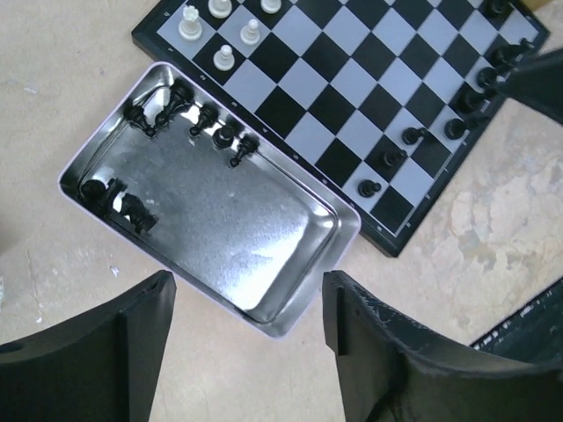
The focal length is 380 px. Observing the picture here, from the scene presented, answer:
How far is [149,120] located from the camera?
29.6cm

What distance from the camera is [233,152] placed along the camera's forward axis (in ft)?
1.019

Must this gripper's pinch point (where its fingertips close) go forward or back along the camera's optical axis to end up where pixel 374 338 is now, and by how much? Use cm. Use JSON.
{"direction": "back", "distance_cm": 5.9}

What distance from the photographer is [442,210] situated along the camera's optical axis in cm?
36.2

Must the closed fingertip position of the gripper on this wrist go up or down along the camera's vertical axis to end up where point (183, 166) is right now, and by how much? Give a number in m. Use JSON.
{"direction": "up", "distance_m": 0.062}

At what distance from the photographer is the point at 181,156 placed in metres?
0.302

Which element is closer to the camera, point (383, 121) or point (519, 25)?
point (383, 121)

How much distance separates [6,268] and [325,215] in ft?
0.822

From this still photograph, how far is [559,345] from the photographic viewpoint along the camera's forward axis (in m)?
0.383

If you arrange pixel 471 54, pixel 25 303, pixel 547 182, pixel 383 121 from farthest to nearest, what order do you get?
1. pixel 547 182
2. pixel 471 54
3. pixel 383 121
4. pixel 25 303

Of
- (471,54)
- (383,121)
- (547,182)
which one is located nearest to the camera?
(383,121)

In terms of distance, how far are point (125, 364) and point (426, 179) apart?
0.304m

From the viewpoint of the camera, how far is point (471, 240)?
0.368m

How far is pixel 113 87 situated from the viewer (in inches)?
11.58

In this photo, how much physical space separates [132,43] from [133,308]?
0.266 metres

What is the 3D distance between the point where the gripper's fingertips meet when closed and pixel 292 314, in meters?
0.160

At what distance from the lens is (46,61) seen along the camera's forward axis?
283 millimetres

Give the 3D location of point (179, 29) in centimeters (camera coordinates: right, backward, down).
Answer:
(-7.7, -28.6, -13.8)

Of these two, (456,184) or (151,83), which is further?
(456,184)

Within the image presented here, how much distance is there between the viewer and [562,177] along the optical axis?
1.305 ft

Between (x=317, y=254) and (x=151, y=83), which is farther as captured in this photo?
(x=317, y=254)

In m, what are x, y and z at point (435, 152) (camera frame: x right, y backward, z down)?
(0.139, -0.342, -0.052)

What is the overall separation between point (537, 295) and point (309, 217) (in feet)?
0.845

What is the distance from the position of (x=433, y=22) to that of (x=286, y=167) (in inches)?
7.79

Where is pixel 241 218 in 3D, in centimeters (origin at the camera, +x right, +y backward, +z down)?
(-3.3, -31.3, 0.6)

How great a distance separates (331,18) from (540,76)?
0.182 m

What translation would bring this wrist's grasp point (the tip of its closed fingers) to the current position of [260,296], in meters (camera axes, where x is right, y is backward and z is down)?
(-0.006, -0.167, 0.045)
